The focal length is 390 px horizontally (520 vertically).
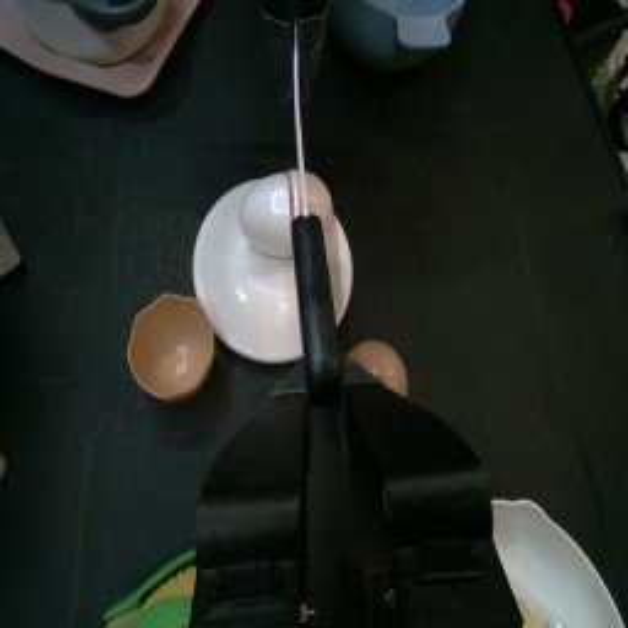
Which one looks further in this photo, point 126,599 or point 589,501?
point 589,501

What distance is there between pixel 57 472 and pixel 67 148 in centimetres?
15.9

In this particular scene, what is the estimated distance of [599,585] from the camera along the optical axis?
0.175 metres

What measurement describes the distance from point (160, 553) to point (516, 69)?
393 millimetres

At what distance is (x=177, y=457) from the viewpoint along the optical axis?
0.199 metres

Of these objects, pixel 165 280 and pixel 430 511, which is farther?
pixel 165 280

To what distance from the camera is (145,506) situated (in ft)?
0.624

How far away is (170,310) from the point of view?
0.199 m

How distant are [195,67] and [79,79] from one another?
0.258 feet

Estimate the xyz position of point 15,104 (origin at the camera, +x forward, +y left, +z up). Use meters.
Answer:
(0.258, 0.203, 0.108)

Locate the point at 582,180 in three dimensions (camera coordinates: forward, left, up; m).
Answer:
(0.307, -0.216, 0.083)

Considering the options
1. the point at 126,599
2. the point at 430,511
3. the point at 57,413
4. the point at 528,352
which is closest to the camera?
the point at 430,511

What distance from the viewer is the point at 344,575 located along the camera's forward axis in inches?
7.54

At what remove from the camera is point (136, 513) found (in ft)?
0.619

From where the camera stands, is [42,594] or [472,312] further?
[472,312]

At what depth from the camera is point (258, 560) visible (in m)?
0.071

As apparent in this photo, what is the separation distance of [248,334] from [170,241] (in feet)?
0.233

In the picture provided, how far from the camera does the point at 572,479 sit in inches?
8.82

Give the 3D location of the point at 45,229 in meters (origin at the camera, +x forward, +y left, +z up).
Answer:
(0.231, 0.164, 0.040)

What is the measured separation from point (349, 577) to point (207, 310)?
0.131 meters

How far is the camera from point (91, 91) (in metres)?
0.269

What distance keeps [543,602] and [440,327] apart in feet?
0.395

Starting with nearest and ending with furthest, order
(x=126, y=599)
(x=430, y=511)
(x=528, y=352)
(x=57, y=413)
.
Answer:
(x=430, y=511)
(x=126, y=599)
(x=57, y=413)
(x=528, y=352)
